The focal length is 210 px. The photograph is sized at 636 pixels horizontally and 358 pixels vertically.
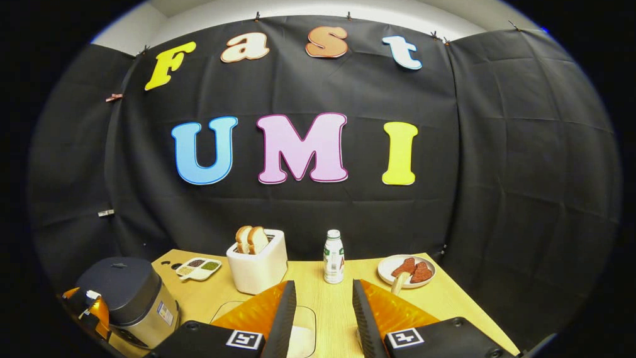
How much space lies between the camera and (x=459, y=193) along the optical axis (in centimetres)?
85.6

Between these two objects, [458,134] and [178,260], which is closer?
[178,260]

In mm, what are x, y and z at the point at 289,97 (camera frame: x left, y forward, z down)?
(124, 797, -399)

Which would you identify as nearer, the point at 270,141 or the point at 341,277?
the point at 341,277

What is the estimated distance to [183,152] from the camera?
0.768 metres

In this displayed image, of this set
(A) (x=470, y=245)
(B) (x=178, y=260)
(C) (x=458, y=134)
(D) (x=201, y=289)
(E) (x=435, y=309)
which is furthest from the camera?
(C) (x=458, y=134)

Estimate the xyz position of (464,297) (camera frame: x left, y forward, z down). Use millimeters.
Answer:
(-419, 362, 373)

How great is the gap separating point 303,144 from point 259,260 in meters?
0.530

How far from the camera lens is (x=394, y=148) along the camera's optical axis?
0.830 meters

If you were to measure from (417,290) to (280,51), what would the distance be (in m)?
1.218

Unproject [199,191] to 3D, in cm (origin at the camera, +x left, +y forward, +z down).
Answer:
(53.1, 78.9, 5.5)

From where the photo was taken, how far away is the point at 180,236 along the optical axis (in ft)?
2.567

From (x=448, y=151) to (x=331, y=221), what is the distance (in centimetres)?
69.7

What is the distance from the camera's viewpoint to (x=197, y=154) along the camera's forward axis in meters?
0.778

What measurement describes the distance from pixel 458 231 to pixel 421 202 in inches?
11.88

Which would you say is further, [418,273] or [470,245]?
[470,245]

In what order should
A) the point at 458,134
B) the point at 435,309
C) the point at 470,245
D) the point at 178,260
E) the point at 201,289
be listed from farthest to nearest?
the point at 458,134
the point at 470,245
the point at 178,260
the point at 201,289
the point at 435,309

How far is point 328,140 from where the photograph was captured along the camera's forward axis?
0.812 meters

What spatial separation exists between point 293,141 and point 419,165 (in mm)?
573

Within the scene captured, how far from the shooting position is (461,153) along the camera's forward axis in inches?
33.77

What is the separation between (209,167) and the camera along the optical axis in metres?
0.787

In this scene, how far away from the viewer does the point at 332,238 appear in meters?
0.566

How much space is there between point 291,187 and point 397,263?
0.535m
